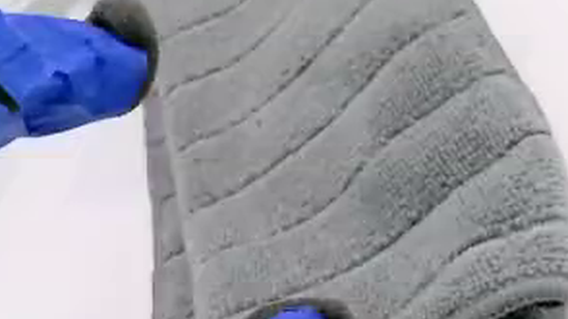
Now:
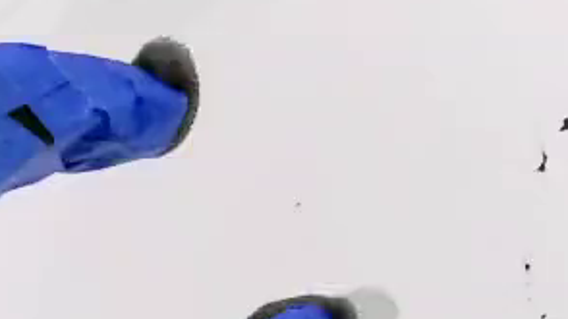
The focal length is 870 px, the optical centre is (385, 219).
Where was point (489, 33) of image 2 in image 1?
hidden
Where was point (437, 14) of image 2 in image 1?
hidden
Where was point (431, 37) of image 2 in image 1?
hidden
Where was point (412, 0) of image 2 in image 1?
hidden
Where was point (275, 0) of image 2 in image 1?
hidden
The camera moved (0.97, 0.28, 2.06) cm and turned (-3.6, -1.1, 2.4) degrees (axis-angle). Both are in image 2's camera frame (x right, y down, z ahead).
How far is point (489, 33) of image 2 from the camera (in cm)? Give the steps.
Same point in image 1: hidden, so can't triangulate
Depth by eye: about 15.8 cm
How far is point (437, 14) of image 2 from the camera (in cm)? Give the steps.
Same point in image 1: hidden, so can't triangulate
Depth by eye: about 16.7 cm
